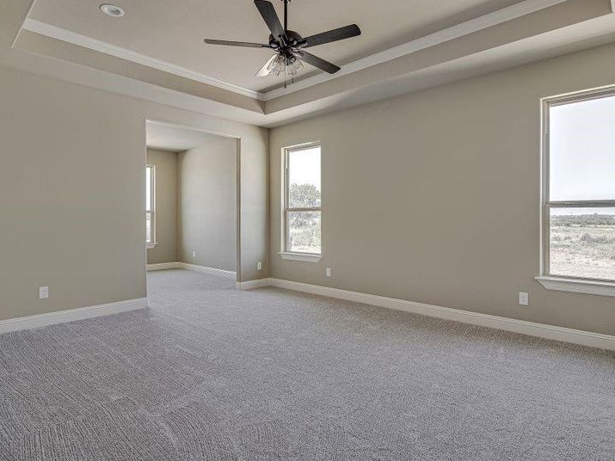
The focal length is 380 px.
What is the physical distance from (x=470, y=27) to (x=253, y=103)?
3.05 m

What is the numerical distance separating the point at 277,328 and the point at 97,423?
197cm

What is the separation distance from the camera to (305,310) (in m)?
4.76

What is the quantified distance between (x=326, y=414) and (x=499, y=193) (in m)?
2.87

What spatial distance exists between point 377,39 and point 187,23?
1.83 m

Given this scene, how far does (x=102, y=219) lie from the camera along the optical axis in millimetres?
4586

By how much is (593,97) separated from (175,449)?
423 cm

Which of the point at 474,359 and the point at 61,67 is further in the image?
the point at 61,67

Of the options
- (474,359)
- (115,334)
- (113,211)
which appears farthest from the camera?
(113,211)

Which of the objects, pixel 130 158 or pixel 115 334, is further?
pixel 130 158

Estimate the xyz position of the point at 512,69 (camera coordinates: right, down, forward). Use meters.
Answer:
(2.06, -1.63, 3.75)

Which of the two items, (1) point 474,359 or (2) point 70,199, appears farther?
(2) point 70,199

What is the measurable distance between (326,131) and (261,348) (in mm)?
3348

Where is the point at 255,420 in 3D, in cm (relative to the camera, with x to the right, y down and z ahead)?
(-30, 108, 222)

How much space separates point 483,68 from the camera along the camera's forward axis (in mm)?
3759

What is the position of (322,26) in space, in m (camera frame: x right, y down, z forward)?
(0.14, -1.91, 3.51)

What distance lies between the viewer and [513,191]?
3.78 meters

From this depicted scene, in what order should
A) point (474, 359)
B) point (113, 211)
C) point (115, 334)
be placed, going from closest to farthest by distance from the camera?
1. point (474, 359)
2. point (115, 334)
3. point (113, 211)

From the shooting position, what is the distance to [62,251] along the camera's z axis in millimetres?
4286

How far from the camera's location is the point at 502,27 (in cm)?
324

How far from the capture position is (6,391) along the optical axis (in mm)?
2601

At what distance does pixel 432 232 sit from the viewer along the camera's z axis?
4421mm

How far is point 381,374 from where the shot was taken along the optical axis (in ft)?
9.27
